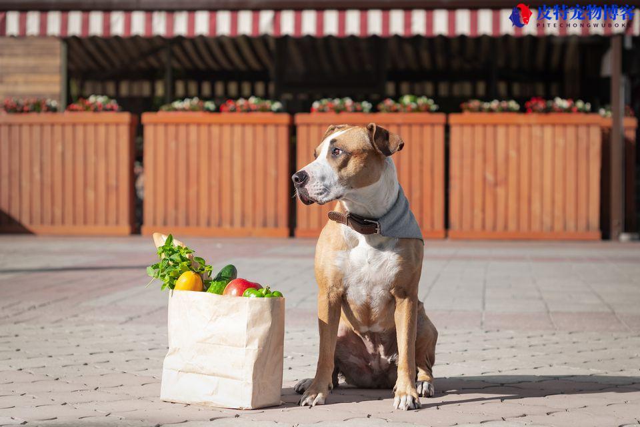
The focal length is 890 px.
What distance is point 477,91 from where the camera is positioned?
715 inches

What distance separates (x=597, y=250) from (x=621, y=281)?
10.3 feet

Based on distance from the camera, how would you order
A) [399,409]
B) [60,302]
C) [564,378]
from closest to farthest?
[399,409] < [564,378] < [60,302]

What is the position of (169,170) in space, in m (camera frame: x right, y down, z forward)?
(-2.18, -0.62, 12.92)

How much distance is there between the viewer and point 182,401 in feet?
12.3

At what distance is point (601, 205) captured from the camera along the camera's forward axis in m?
12.9

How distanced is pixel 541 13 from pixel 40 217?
25.2 feet

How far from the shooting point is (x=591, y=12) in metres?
12.2

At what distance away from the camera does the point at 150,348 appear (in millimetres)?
5070

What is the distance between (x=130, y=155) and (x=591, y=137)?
21.4ft

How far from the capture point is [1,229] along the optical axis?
1306 centimetres

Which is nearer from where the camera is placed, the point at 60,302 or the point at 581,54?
the point at 60,302

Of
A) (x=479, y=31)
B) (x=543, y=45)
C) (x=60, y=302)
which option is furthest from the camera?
(x=543, y=45)

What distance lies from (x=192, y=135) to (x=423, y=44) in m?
6.07

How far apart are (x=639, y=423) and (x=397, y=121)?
9.22 m

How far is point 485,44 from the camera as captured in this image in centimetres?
1702

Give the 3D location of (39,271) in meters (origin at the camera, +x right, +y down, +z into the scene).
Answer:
(-2.72, 0.57, 8.66)

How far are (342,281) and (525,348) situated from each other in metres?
1.83

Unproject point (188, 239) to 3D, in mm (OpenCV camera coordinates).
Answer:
(-1838, 368, 12477)

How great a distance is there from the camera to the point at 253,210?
12.8m

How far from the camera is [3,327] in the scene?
5738mm

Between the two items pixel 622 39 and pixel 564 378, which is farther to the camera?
pixel 622 39

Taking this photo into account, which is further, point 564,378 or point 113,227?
point 113,227
